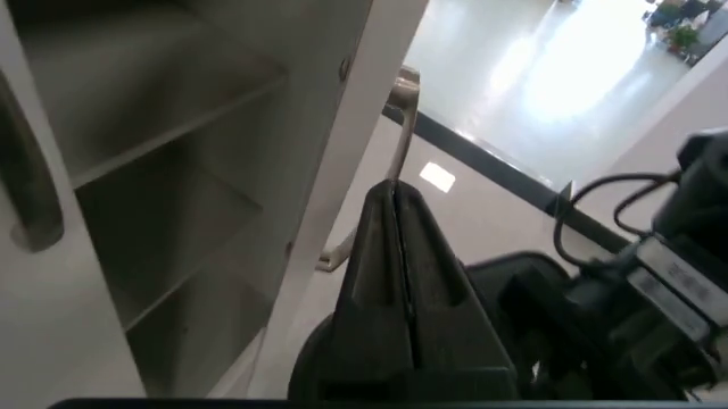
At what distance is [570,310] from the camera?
219 millimetres

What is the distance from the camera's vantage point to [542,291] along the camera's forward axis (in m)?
0.233

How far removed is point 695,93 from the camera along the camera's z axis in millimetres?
1112
